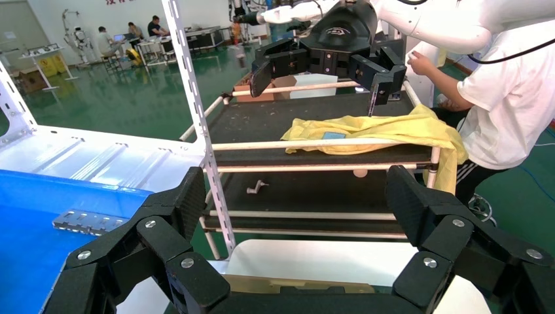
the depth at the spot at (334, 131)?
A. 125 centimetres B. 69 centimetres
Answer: A
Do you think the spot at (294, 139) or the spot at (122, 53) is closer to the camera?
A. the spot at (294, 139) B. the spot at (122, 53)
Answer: A
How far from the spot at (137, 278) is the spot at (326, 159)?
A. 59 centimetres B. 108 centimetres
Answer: B
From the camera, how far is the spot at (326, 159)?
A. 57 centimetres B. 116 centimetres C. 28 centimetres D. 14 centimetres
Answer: B
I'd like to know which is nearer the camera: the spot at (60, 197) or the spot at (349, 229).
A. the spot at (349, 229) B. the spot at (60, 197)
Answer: B
